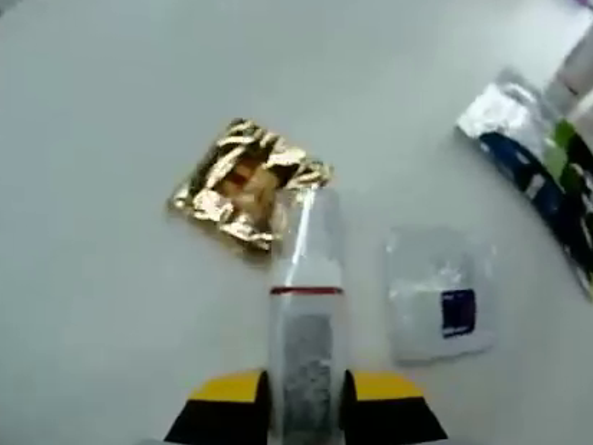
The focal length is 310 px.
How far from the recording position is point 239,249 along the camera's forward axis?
0.459 feet

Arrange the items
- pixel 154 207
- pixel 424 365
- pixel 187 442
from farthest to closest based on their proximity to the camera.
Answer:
pixel 154 207 > pixel 424 365 > pixel 187 442

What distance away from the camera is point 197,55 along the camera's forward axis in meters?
0.185

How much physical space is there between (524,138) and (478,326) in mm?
135

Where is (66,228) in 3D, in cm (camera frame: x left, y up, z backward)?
(13.5, -0.1, -14.2)

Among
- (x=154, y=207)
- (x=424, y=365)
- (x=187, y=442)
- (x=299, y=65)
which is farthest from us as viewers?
(x=299, y=65)

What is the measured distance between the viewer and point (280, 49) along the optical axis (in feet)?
0.608

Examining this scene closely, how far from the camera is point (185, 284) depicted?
134mm

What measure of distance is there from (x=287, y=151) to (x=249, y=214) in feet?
0.131

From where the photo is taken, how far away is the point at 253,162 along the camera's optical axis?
0.155 metres

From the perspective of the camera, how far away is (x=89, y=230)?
142 mm

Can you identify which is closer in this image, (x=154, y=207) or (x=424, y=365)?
(x=424, y=365)

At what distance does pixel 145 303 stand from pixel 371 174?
0.427 feet

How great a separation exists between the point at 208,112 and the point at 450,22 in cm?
23.2

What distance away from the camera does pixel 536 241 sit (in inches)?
5.62

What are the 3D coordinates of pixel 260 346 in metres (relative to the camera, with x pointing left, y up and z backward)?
(0.016, -0.054, -0.126)

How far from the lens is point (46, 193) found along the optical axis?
15.0cm

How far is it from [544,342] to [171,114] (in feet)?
0.861

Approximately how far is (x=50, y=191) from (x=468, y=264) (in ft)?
0.829

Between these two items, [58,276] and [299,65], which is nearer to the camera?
[58,276]

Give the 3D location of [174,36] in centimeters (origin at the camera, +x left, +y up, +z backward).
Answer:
(9.5, 14.9, -19.4)

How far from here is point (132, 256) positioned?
13.8cm

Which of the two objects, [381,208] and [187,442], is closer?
[187,442]
